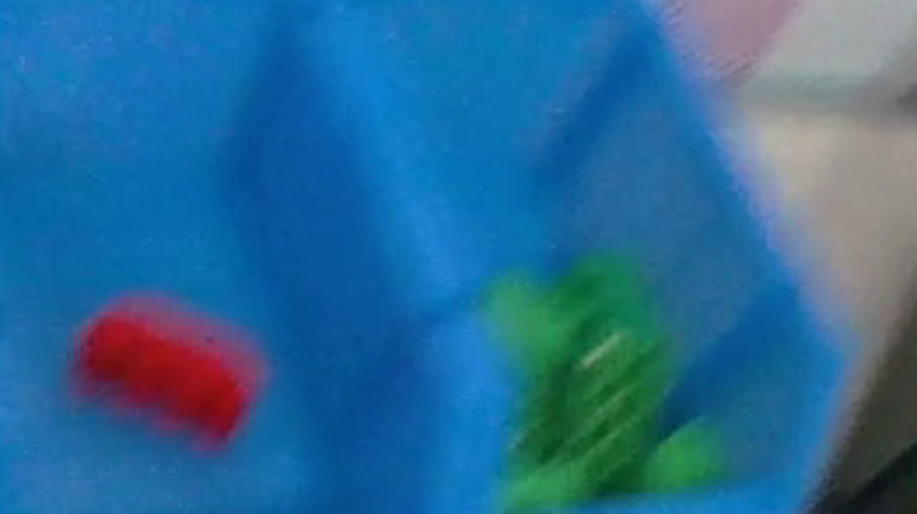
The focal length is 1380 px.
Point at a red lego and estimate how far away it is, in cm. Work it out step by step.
Position in the image: (152, 354)
Opposite edges: (82, 333), (253, 396)
Size in pixels = √((253 - 82)² + (396 - 333)²) = 182 px
True size ≈ 6.3 cm
Distance = focal length × true size / size in pixels = 1380 × 6.3 / 182 = 47.8 cm
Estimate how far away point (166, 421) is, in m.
0.501
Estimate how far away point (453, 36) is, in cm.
56.1
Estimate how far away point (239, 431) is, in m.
0.513
